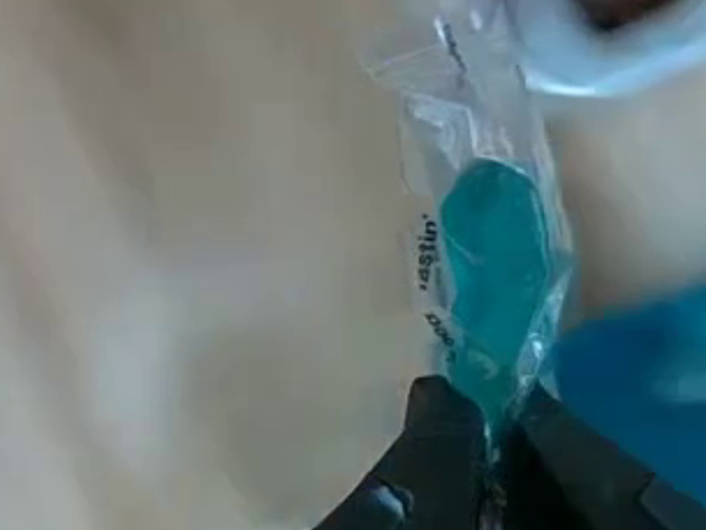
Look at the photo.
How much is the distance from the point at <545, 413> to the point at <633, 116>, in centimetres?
18.1 cm
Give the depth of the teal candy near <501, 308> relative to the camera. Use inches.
4.0 in
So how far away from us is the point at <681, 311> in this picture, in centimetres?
23.3 cm
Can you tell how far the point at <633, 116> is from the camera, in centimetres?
24.4 cm
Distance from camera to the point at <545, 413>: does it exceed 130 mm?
No
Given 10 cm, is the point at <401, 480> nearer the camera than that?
Yes
